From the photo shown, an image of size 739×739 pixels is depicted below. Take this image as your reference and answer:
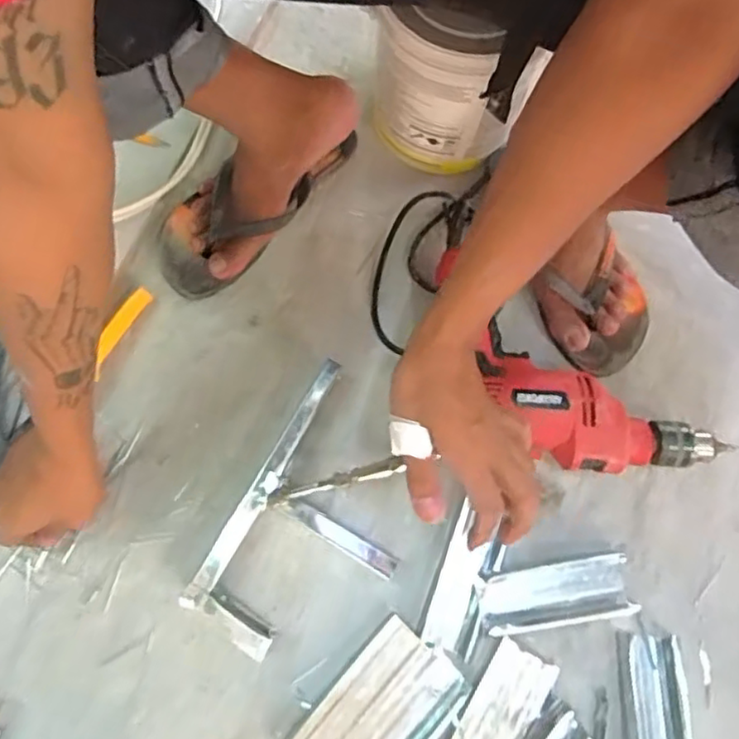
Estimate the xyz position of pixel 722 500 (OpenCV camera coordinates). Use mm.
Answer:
(333, 117, 640)

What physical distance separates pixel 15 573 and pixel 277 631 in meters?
0.238

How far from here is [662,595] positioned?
1.981 ft

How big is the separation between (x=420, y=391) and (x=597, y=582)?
274 mm

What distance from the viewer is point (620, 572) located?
60.1 cm

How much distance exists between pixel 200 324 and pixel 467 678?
1.315 ft

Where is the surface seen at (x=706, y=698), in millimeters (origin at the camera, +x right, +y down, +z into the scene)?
(277, 264, 586)

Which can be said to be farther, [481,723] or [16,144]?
[481,723]

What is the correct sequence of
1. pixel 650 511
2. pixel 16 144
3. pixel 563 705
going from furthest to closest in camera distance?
1. pixel 650 511
2. pixel 563 705
3. pixel 16 144

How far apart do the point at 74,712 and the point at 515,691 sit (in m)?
0.365

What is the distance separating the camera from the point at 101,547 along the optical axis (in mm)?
597

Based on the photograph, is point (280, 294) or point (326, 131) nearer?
point (326, 131)

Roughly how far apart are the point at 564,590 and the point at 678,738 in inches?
5.15

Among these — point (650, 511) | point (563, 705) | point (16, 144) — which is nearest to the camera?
point (16, 144)

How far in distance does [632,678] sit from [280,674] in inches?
11.48

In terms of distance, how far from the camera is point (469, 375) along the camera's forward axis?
0.451 meters

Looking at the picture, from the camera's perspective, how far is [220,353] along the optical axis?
2.143 ft

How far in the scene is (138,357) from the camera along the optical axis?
2.103 feet

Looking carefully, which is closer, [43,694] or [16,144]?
[16,144]

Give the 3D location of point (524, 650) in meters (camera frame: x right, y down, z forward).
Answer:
(0.127, 0.226, 0.577)

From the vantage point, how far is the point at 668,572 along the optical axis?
24.08 inches

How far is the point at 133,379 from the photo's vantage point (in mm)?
636

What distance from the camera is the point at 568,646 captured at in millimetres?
579
